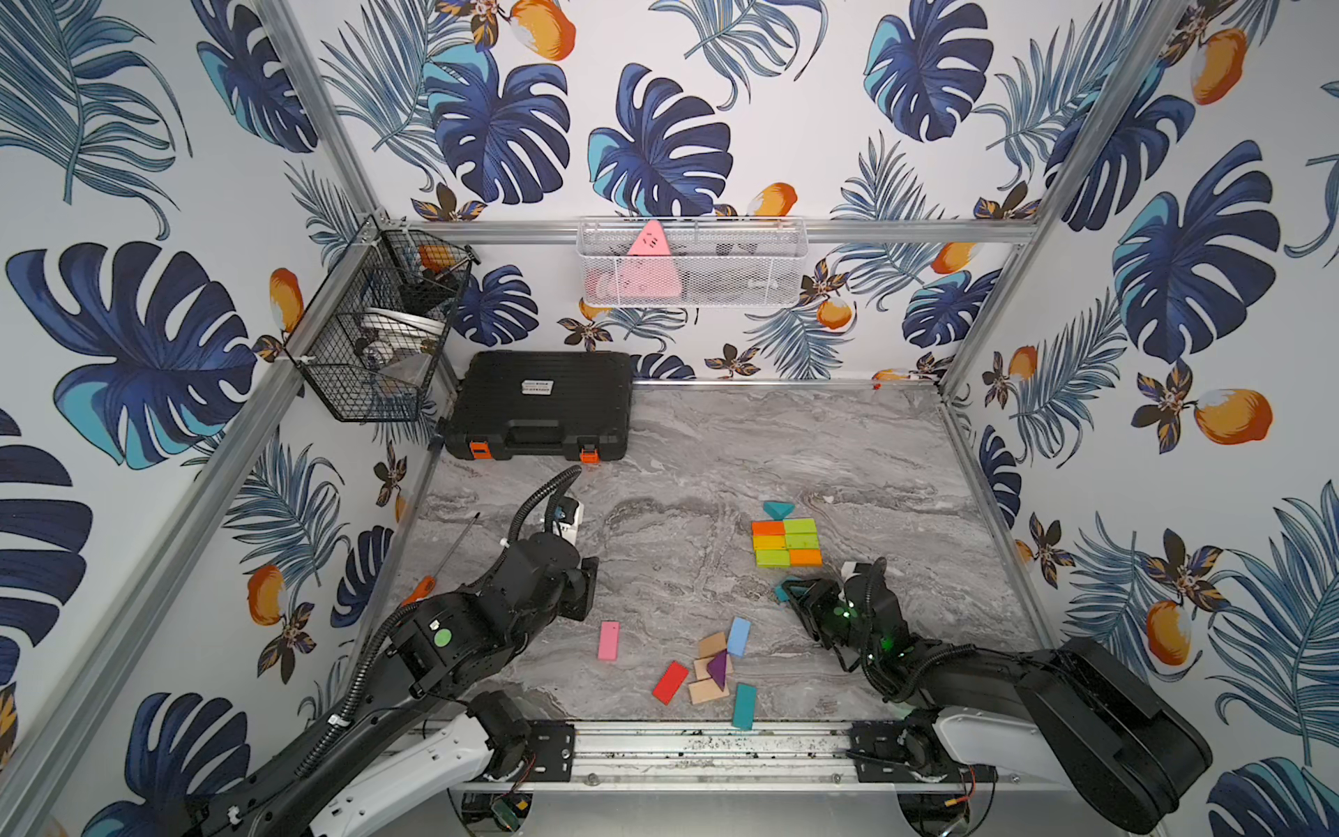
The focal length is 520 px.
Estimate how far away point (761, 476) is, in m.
1.079
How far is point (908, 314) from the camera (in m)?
1.134
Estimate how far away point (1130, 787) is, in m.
0.409
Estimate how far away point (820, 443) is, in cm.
113.6
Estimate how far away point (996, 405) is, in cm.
110.1
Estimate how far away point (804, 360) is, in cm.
124.1
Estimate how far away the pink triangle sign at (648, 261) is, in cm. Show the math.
Opposite edges: (648, 222), (648, 300)
Actual size ≈ 13.1 cm
Size in pixels = 300 - 222 = 78 px
Depth = focal length * actual size / size in pixels = 520 * 13.1 / 78 = 87.3 cm
